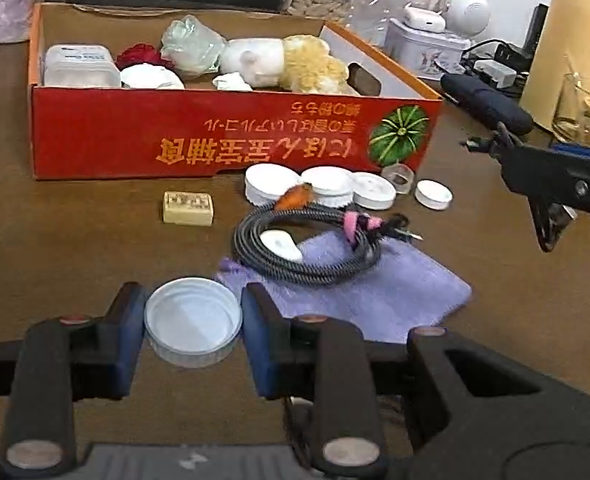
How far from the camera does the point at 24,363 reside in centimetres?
8.1

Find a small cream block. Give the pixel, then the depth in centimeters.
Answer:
(187, 208), 34.0 centimeters

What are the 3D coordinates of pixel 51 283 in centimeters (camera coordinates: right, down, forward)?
(-13.1, 2.6, 27.2)

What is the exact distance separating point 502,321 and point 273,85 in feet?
1.115

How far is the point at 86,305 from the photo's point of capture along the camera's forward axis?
0.267 metres

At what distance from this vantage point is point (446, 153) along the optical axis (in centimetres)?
52.8

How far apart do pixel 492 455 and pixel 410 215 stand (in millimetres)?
360

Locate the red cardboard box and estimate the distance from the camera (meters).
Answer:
(236, 135), 0.375 meters

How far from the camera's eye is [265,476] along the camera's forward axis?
0.202ft

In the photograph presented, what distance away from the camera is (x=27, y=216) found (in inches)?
12.13

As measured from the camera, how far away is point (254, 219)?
0.341 m

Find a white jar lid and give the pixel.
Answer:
(193, 321)

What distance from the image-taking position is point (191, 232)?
33.7 cm

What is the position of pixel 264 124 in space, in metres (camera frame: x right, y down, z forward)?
(-0.021, -0.082, 0.378)

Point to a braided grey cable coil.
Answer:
[305,247]

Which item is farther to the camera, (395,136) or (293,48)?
(293,48)

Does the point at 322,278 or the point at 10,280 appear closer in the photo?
the point at 10,280

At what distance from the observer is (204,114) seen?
13.95 inches

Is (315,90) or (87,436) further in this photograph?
(315,90)

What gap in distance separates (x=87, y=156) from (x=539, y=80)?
1.966 feet
